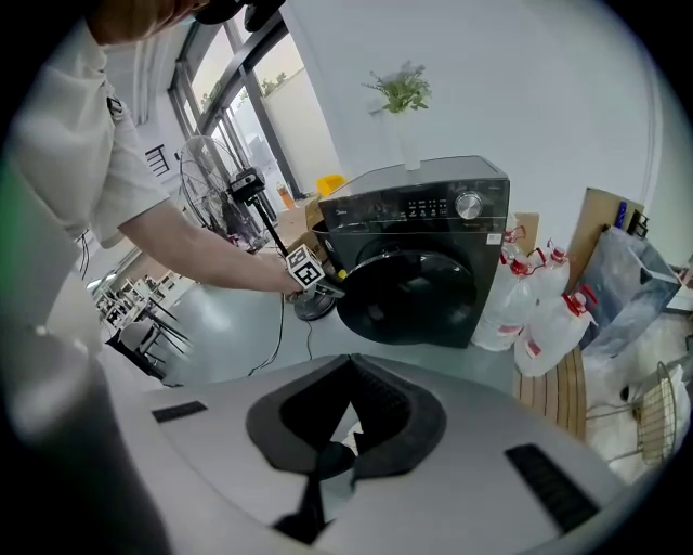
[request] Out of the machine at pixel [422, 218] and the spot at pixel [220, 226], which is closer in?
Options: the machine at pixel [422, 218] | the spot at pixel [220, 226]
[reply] the machine at pixel [422, 218]
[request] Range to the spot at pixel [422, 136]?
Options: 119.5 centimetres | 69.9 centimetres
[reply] 69.9 centimetres
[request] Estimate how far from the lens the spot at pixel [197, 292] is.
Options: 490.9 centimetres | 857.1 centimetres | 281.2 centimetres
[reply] 281.2 centimetres
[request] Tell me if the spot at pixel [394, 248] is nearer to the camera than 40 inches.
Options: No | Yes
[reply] Yes
